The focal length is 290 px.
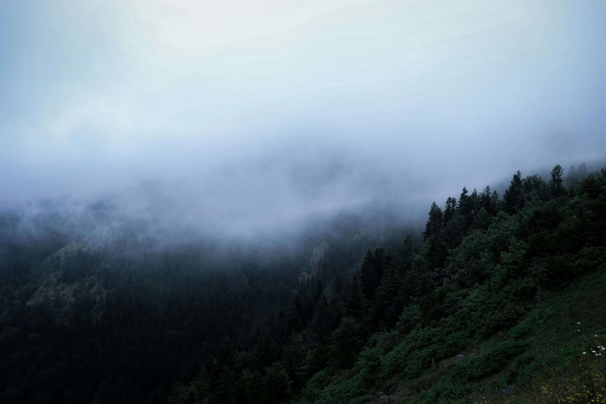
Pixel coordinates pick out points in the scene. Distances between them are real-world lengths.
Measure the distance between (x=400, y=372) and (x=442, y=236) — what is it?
36.0m

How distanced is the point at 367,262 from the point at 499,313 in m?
48.4

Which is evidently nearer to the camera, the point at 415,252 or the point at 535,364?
the point at 535,364

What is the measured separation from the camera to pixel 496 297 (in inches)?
1102

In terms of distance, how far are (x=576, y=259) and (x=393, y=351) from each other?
1906 centimetres

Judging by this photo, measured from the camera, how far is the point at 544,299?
2431 centimetres

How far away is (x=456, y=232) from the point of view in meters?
56.7

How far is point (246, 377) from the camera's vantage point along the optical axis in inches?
1916

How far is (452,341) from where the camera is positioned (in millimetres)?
25938

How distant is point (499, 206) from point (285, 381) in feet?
185

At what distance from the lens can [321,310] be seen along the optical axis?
61344 mm

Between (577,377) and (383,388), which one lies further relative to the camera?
(383,388)

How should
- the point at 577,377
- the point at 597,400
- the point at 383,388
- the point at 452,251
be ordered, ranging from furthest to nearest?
the point at 452,251
the point at 383,388
the point at 577,377
the point at 597,400

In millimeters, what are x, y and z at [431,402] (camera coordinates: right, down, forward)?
(8574, 13347, 19656)

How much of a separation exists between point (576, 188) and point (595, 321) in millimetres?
39986

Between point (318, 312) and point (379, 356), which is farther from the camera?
point (318, 312)

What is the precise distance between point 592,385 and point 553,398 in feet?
4.64

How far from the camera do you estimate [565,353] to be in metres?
15.7

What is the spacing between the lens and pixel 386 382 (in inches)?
1125

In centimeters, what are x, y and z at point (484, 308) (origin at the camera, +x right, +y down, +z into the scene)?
(1712, 1004, 2784)

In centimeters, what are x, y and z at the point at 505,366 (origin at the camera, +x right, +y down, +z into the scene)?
(1291, 1049, 1881)

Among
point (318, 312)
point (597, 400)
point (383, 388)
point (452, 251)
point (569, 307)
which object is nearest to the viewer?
point (597, 400)

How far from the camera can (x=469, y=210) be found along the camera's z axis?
2749 inches
